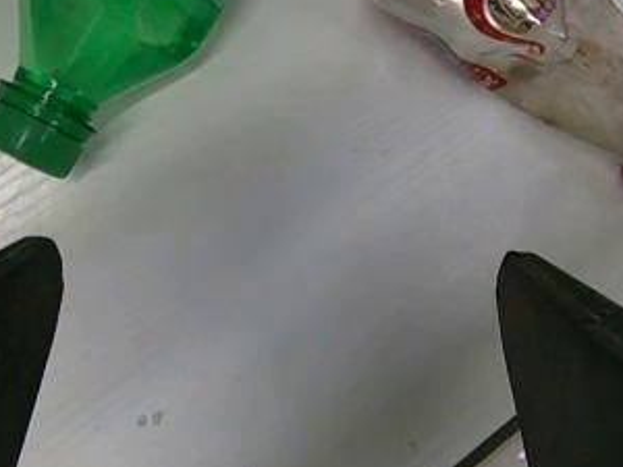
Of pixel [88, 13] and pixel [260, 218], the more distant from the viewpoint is pixel [260, 218].
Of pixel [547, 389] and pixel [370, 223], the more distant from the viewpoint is pixel [370, 223].
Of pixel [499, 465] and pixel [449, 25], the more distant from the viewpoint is pixel [499, 465].
